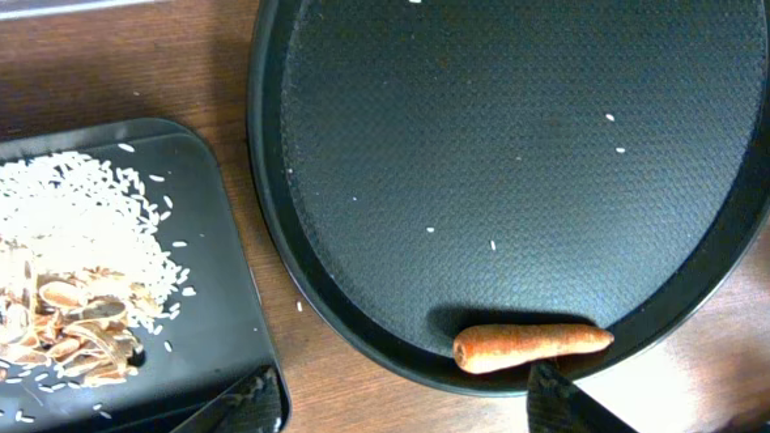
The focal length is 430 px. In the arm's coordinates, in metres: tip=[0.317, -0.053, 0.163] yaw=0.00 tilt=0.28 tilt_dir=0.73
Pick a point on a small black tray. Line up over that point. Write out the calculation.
Small black tray: pixel (217, 334)
Spot straight below the gripper: (345, 217)
Offset right in the image ≈ -0.080 m
Offset up in the image ≈ -0.070 m
Image right, in the arm's axes = (cos(yaw), sin(yaw)) = (cos(0.00), sin(0.00)) = (1.000, 0.000)
Image up, in the arm's axes = (-sin(yaw), cos(yaw)) = (0.000, 1.000)
Move = offset right · image right + offset up · image up = -0.080 · (1.000, 0.000) + (-0.070) · (0.000, 1.000) = (-0.080, -0.070) m
New position = tip + move = (0.317, -0.053) + (-0.080, -0.070) = (0.237, -0.123) m
Distance to move = √((-0.080)² + (-0.070)²) = 0.106 m
Lined up before moving (within 0.02 m)? 0.106 ≥ 0.02, so no
